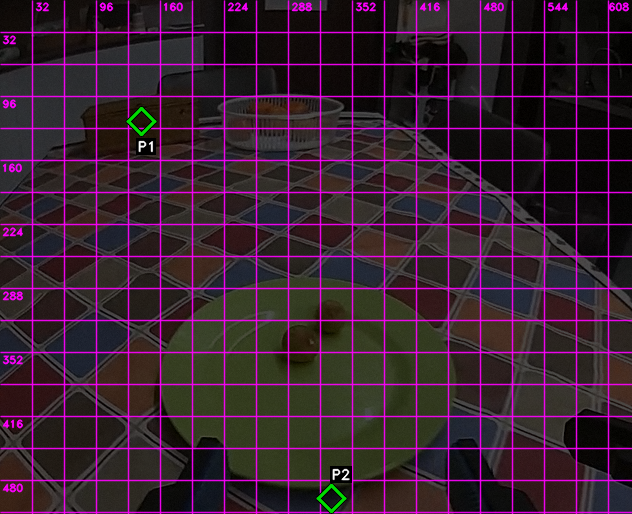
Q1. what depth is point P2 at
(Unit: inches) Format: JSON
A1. {"value_in": 9.6}

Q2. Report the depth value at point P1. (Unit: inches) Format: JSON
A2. {"value_in": 34.6}

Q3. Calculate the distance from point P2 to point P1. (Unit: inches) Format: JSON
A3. {"value_in": 33.8}

